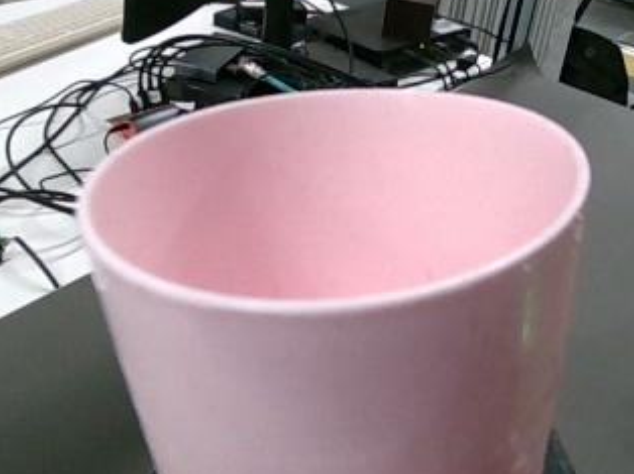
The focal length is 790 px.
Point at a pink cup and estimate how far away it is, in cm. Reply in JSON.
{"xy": [336, 271], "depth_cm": 15.1}
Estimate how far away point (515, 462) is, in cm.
10.6
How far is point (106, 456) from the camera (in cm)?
57.2
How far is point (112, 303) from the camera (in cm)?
9.3
